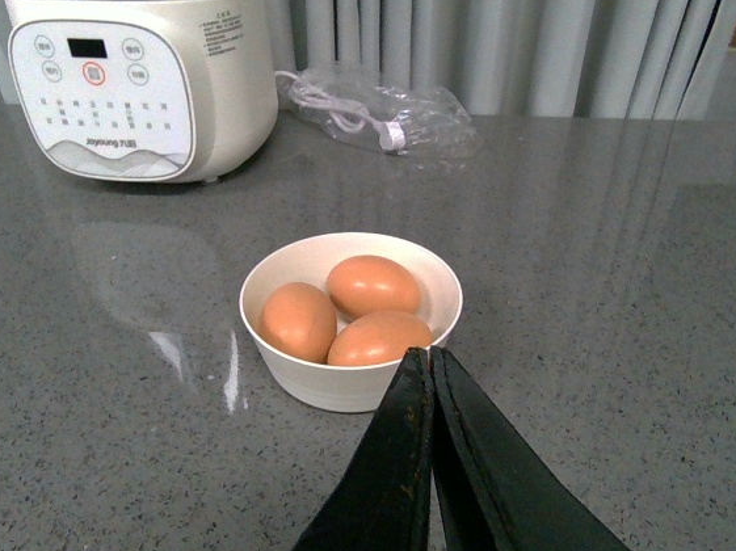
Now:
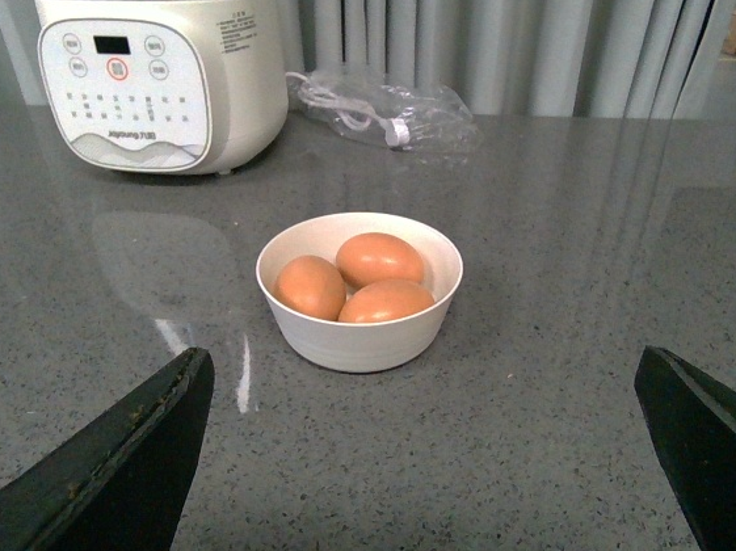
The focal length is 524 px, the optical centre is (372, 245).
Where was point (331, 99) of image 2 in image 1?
[323, 99]
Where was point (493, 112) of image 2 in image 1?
[492, 112]
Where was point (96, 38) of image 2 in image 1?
[70, 41]
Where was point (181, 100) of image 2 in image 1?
[163, 106]
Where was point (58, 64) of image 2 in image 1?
[30, 68]
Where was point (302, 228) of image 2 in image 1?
[290, 251]
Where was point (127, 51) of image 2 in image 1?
[104, 55]
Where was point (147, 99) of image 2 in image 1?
[126, 105]
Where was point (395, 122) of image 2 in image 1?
[390, 126]
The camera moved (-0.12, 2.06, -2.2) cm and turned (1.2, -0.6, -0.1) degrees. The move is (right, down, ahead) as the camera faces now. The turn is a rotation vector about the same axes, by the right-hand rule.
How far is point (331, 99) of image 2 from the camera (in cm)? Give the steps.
In image 1: (323, 99)
Lens distortion: small
Without the rotation = (323, 99) rotated by (-1.2, 0.6, 0.1) degrees = (329, 111)
Shift in y = 111 - 99 = 12 px
Pixels from centre = 111 - 245 = -134 px
Depth = (focal length × move down - pixels from centre × move ahead) / shift = (524 × 2.06 - (-134) × (-2.2)) / 12 = (1079.44 - 294.8) / 12 = 784.64 / 12 = 65.4 cm
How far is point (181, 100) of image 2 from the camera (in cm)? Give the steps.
In image 1: (163, 106)
Lens distortion: small
Without the rotation = (163, 106) rotated by (-1.2, 0.6, 0.1) degrees = (171, 118)
Shift in y = 118 - 100 = 18 px
Pixels from centre = 118 - 245 = -127 px
Depth = (focal length × move down - pixels from centre × move ahead) / shift = (524 × 2.06 - (-127) × (-2.2)) / 18 = (1079.44 - 279.4) / 18 = 800.04 / 18 = 44.4 cm
